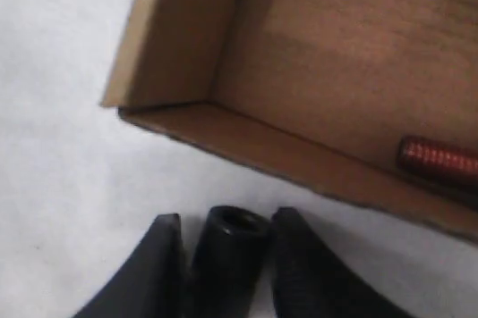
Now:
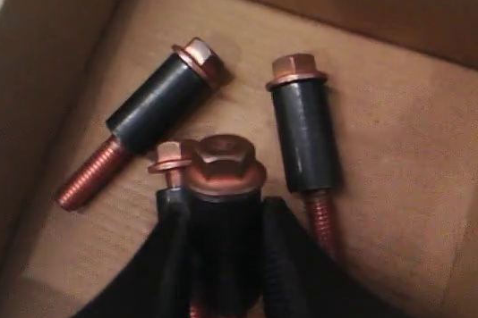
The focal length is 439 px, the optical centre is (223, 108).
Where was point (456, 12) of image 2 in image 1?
out of view
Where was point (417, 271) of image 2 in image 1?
out of view
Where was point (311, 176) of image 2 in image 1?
out of view
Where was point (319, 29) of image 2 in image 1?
out of view
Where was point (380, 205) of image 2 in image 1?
out of view
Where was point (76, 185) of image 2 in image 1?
out of view
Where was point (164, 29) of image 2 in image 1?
out of view
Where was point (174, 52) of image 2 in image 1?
out of view
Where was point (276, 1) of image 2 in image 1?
out of view
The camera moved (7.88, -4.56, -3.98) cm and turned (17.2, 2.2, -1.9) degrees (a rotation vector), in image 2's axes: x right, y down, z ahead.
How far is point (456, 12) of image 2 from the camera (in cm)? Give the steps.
In image 1: out of view, so can't triangulate
Estimated depth ≈ 12.0 cm
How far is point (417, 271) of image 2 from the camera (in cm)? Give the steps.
In image 1: out of view, so can't triangulate
Estimated depth ≈ 13.4 cm
